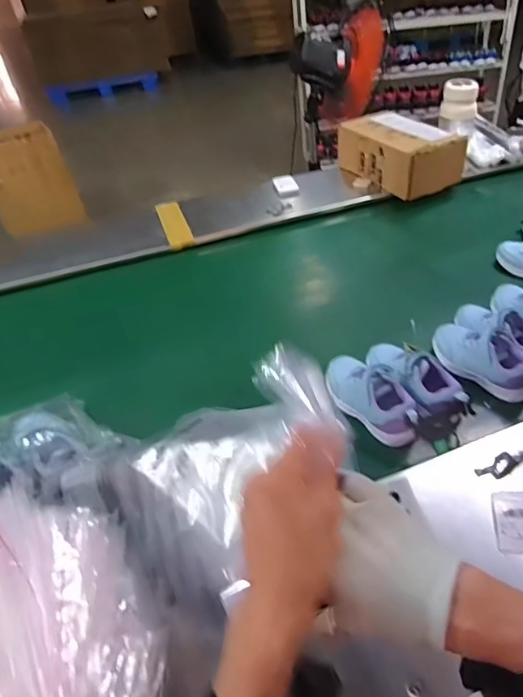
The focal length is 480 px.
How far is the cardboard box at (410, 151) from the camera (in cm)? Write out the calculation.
Edges: (337, 132), (463, 173)
Physical size: about 36.8 cm
Size in pixels = sqrt((463 - 337)^2 + (173 - 132)^2) = 133 px
Depth = focal length * physical size / size in pixels = 480 * 36.8 / 133 = 132.8 cm
